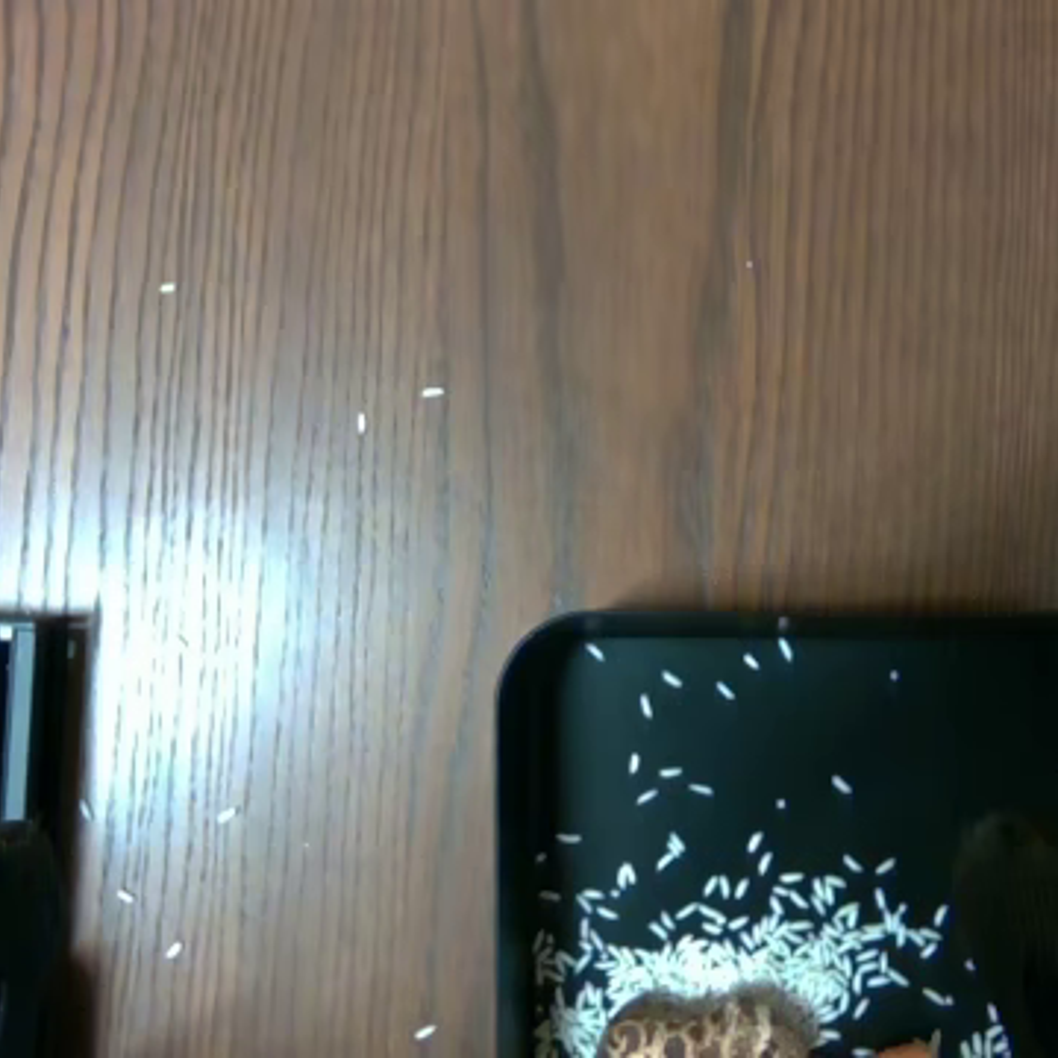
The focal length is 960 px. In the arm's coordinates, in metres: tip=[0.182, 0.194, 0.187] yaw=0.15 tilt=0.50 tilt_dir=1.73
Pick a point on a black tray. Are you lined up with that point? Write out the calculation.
Black tray: at (930, 706)
Going straight down, the gripper lands at: (508, 683)
Error right in the image: about 0.126 m
Error up in the image: about -0.009 m
Image right, in the arm's axes = (cos(yaw), sin(yaw)) = (cos(0.15), sin(0.15)) = (0.989, 0.149)
Image up, in the arm's axes = (-sin(yaw), cos(yaw)) = (-0.149, 0.989)
Move = error right * image right + error up * image up = 0.126 * (0.989, 0.149) + (-0.009) * (-0.149, 0.989) = (0.126, 0.010) m
New position = tip + move = (0.182, 0.194) + (0.126, 0.010) = (0.308, 0.204) m
Length of the move = sqrt(0.126^2 + 0.010^2) = 0.126 m
Lined up (within 0.02 m)? 0.126 >= 0.02, so no
